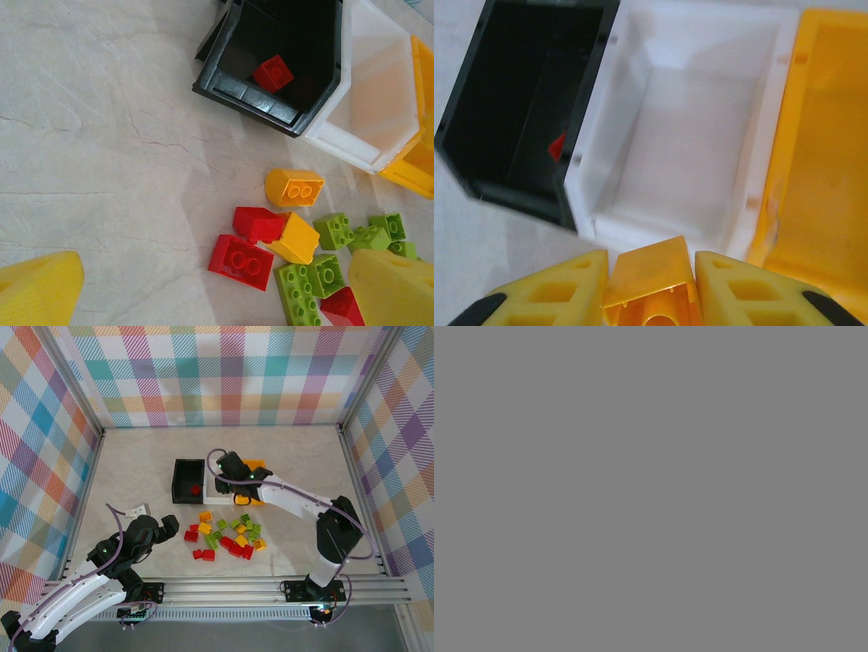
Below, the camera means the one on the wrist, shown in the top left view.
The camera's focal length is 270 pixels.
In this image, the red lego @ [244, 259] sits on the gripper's right.
